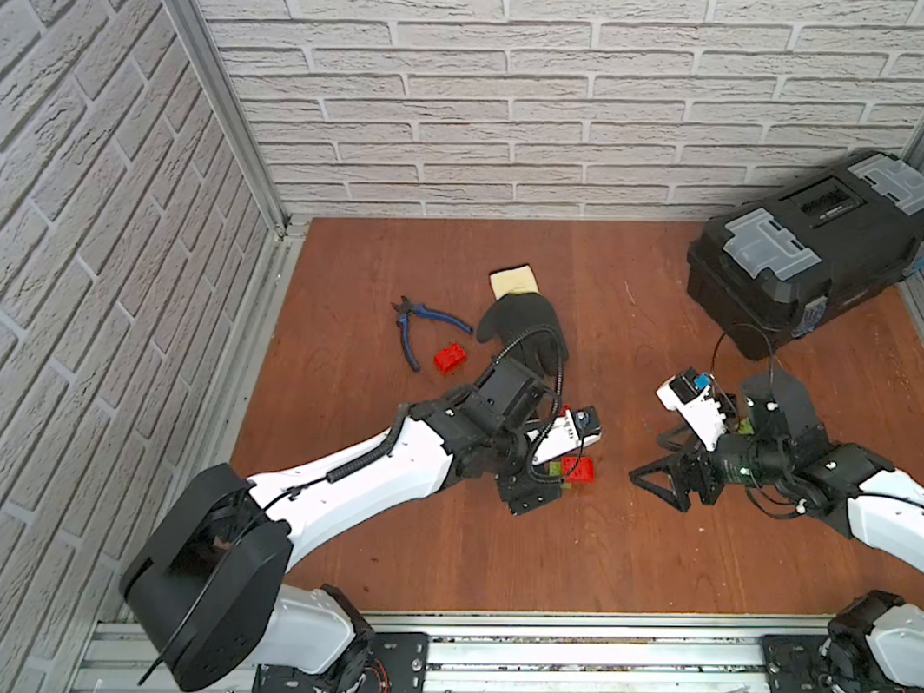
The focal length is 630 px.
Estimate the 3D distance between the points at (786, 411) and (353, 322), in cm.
72.9
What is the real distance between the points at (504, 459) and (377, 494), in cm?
20.7
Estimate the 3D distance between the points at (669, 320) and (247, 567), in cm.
80.1
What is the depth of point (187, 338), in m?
0.967
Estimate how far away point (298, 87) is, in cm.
104.8
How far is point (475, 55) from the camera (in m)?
1.004
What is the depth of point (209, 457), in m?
0.950
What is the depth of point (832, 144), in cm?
114.0
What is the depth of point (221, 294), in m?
1.074
